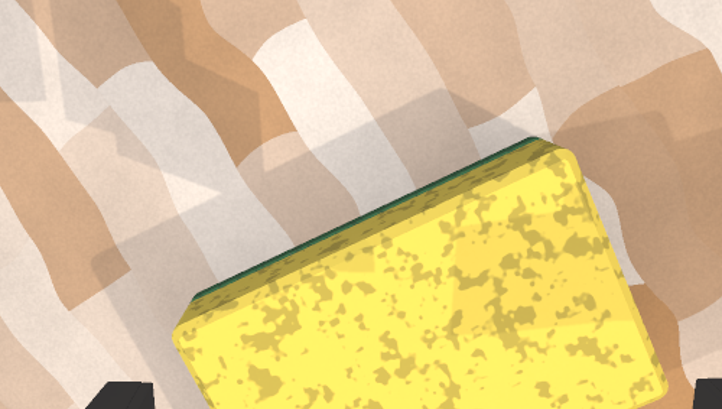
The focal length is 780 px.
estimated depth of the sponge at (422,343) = 16.4 cm.
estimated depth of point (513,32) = 17.9 cm.
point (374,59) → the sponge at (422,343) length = 6.5 cm.
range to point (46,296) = 18.8 cm.
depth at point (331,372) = 16.5 cm.
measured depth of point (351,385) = 16.5 cm.
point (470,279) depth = 16.2 cm.
